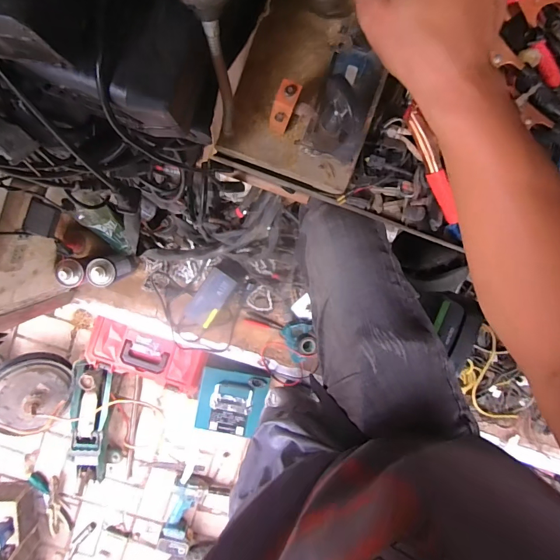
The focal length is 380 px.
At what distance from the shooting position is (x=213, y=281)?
2.962 ft

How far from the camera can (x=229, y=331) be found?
1.01 meters

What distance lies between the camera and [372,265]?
1.478 ft

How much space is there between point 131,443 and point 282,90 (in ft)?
4.41

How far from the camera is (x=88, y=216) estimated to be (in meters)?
0.77

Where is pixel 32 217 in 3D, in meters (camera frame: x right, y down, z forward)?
(-0.411, -0.104, 0.598)

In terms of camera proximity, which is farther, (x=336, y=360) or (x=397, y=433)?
(x=336, y=360)

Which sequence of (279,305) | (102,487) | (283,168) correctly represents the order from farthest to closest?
(102,487) → (279,305) → (283,168)

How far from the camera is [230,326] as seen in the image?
1.01m

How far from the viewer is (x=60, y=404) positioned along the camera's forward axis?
1.17m

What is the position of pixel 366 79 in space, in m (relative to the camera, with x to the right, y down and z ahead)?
(0.082, -0.195, 0.353)

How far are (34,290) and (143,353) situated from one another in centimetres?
43.0

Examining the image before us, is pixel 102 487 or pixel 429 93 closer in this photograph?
pixel 429 93

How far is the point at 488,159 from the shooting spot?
25.5 centimetres

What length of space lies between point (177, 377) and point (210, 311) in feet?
1.14

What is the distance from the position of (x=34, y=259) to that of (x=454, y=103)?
771 mm

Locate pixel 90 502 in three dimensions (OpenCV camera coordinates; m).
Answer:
(-0.655, 0.758, 1.331)

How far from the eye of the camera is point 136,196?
1.144 ft

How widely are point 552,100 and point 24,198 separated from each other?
0.74m

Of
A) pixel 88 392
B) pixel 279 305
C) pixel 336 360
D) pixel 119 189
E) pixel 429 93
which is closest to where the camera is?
pixel 429 93

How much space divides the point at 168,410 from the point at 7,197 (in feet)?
3.12

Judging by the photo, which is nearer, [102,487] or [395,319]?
[395,319]

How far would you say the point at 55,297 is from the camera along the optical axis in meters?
0.87
